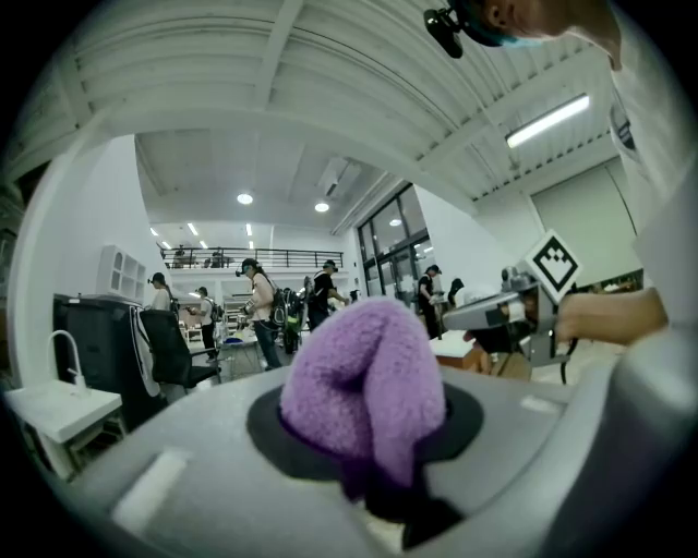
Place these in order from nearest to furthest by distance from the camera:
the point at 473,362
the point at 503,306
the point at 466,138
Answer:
the point at 503,306 < the point at 473,362 < the point at 466,138

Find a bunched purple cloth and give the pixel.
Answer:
(364, 384)

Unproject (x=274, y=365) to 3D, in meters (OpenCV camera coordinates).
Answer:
(-0.894, 0.976, 1.551)

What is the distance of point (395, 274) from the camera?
573.5 centimetres

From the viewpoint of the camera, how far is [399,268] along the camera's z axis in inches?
218.36

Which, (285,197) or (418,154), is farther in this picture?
(285,197)

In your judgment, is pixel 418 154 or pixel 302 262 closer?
pixel 418 154

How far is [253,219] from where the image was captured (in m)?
5.948

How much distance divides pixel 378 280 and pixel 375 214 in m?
2.705

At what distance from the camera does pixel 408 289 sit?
17.257 ft

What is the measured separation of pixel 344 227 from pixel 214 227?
5.854m

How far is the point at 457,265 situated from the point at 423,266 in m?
1.293

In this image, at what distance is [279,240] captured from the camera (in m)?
6.702

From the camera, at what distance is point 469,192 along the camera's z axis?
2.614m

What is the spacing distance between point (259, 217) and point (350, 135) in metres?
6.313

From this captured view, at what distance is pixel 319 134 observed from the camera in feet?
3.982

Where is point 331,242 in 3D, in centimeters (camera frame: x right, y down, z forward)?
(-125.1, -163.9, 787.0)

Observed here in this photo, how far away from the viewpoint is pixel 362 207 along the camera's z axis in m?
6.389
